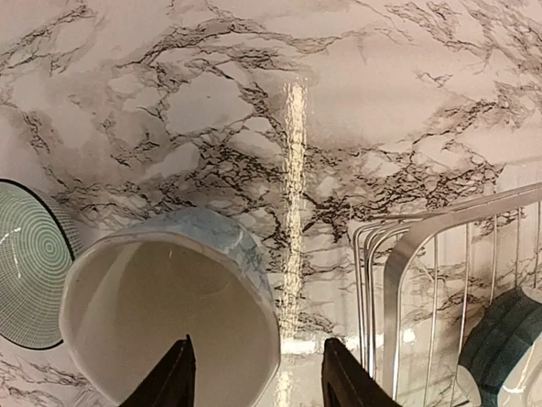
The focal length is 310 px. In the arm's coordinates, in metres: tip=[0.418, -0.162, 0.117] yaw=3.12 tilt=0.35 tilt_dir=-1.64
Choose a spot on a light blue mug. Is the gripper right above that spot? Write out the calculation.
Light blue mug: pixel (172, 276)
Where the gripper would land: (257, 346)
Offset right in the image ≈ -0.055 m
Offset up in the image ≈ -0.008 m (as if seen from straight overhead; perspective puts the point's pixel above the landing spot)
Image right, in the arm's axes = (cos(yaw), sin(yaw)) = (cos(3.12), sin(3.12)) = (-1.000, 0.022)
Image up, in the arm's axes = (-sin(yaw), cos(yaw)) = (-0.022, -1.000)
Move = offset right * image right + offset up * image up = -0.055 * (-1.000, 0.022) + (-0.008) * (-0.022, -1.000) = (0.055, 0.007) m
New position = tip + move = (0.418, -0.162) + (0.055, 0.007) = (0.473, -0.155) m
Distance to move = sqrt(0.055^2 + 0.007^2) = 0.055 m
Lined up (within 0.02 m)? 0.055 >= 0.02, so no
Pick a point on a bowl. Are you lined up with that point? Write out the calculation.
Bowl: pixel (17, 239)
Where the gripper would land: (257, 346)
Offset right in the image ≈ -0.177 m
Offset up in the image ≈ 0.015 m
Image right, in the arm's axes = (cos(yaw), sin(yaw)) = (cos(3.12), sin(3.12)) = (-1.000, 0.022)
Image up, in the arm's axes = (-sin(yaw), cos(yaw)) = (-0.022, -1.000)
Move = offset right * image right + offset up * image up = -0.177 * (-1.000, 0.022) + 0.015 * (-0.022, -1.000) = (0.177, -0.019) m
New position = tip + move = (0.418, -0.162) + (0.177, -0.019) = (0.595, -0.181) m
Distance to move = sqrt(0.177^2 + (-0.019)^2) = 0.178 m
Lined up (within 0.02 m)? 0.178 >= 0.02, so no
